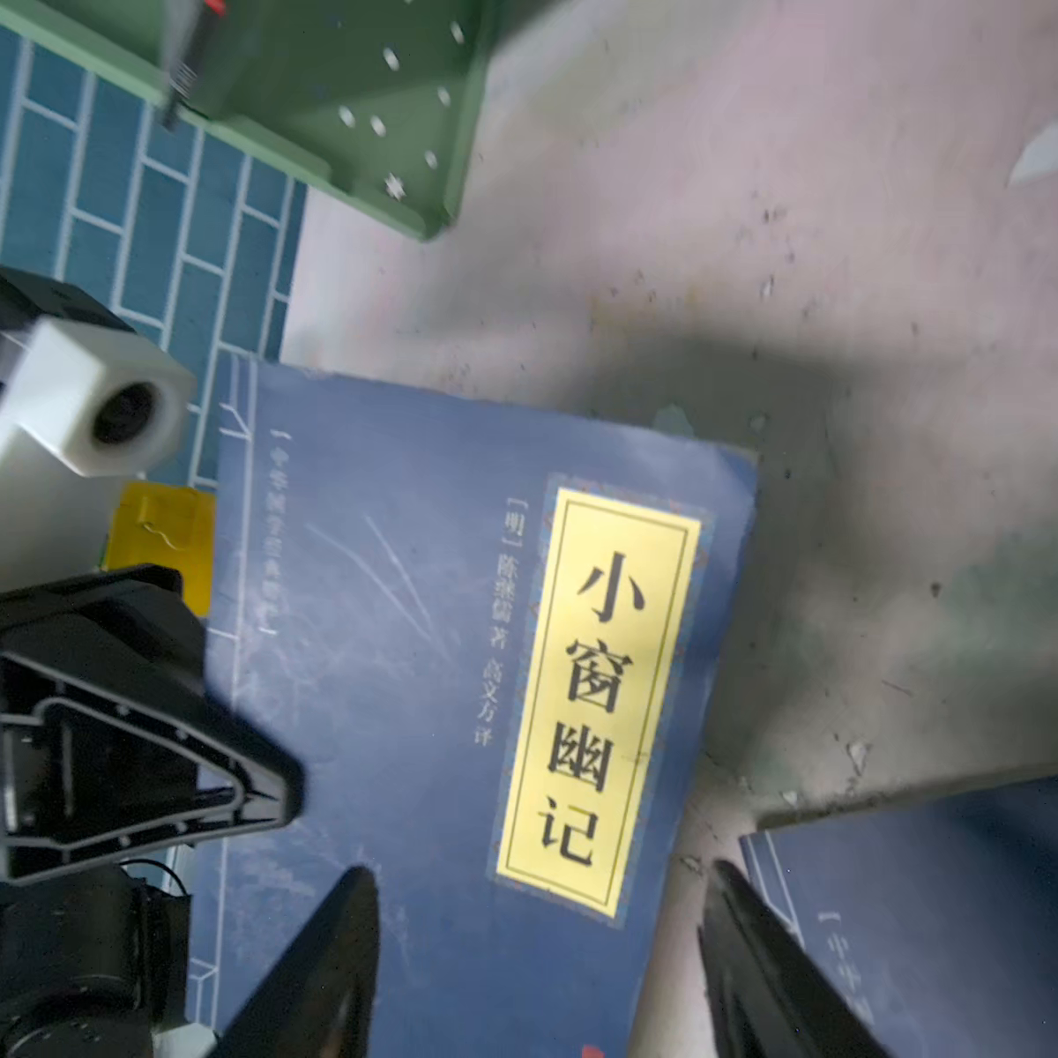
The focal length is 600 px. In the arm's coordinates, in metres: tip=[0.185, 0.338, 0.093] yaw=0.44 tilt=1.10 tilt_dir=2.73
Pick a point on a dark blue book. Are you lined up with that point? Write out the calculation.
Dark blue book: at (476, 567)
Where the gripper would land if it went straight down: (768, 842)
Gap right in the picture: about -0.017 m
Gap up in the picture: about 0.053 m
Picture right, in the arm's axes = (cos(yaw), sin(yaw)) = (cos(0.44), sin(0.44)) = (0.905, 0.426)
Picture up, in the arm's axes = (-sin(yaw), cos(yaw)) = (-0.426, 0.905)
Move = gap right * picture right + gap up * picture up = -0.017 * (0.905, 0.426) + 0.053 * (-0.426, 0.905) = (-0.038, 0.041) m
New position = tip + move = (0.185, 0.338) + (-0.038, 0.041) = (0.147, 0.379) m
Distance to move = sqrt((-0.038)^2 + 0.041^2) = 0.056 m
Lined up (within 0.02 m)? 0.056 >= 0.02, so no
